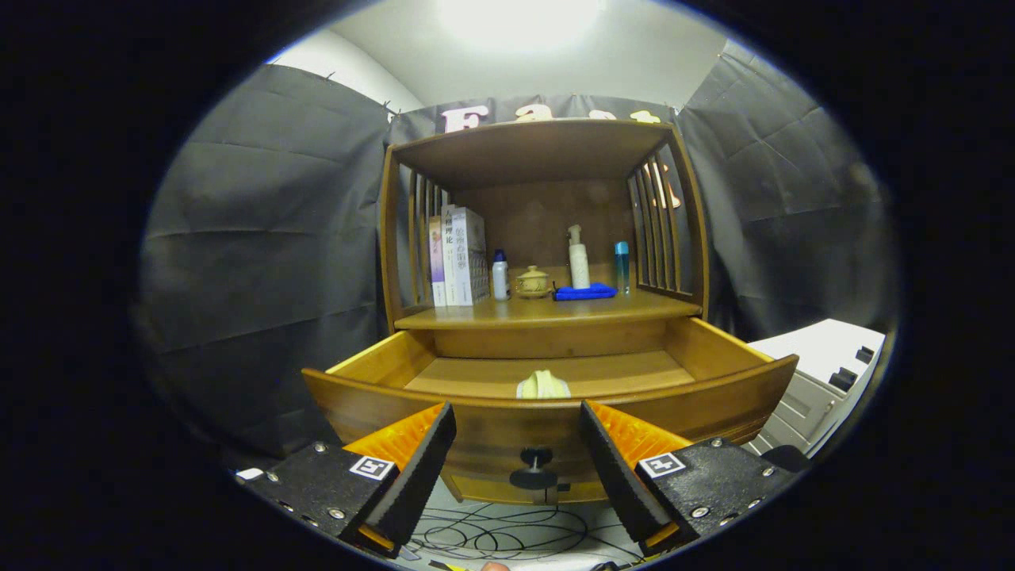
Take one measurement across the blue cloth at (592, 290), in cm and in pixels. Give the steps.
Real size ~ 13.9 cm
Opposite edges: (553, 294), (616, 289)
Size in the image = sqrt((616 - 553)**2 + (294 - 289)**2) = 63 px
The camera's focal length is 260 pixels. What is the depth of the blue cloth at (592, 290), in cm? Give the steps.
Distance from the camera = focal length * real size / size in the image = 260 * 13.9 / 63 = 57.4 cm
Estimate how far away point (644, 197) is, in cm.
54.6
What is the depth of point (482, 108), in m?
1.102
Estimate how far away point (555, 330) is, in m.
0.483
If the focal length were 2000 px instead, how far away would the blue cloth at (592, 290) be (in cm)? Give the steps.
Distance from the camera = focal length * real size / size in the image = 2000 * 13.9 / 63 = 441.3 cm
